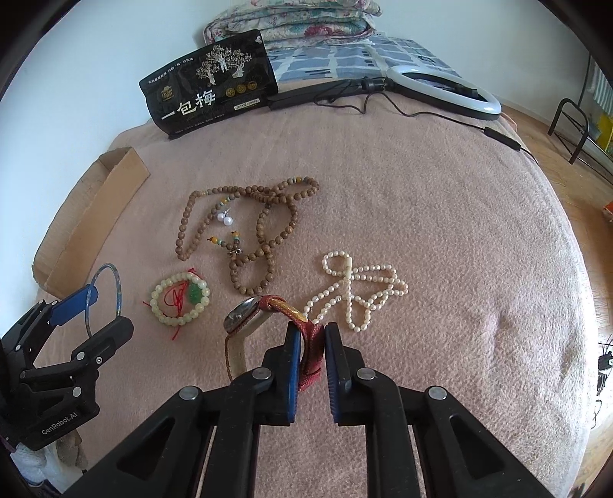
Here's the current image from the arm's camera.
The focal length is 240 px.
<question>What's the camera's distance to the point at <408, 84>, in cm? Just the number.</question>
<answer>29.5</answer>
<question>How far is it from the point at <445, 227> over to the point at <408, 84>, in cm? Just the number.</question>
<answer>31.0</answer>
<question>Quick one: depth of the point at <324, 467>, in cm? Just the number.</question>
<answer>11.8</answer>
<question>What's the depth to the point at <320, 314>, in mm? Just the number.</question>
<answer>168</answer>
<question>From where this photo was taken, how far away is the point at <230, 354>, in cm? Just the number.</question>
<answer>12.6</answer>
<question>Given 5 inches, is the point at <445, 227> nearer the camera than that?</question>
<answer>Nope.</answer>
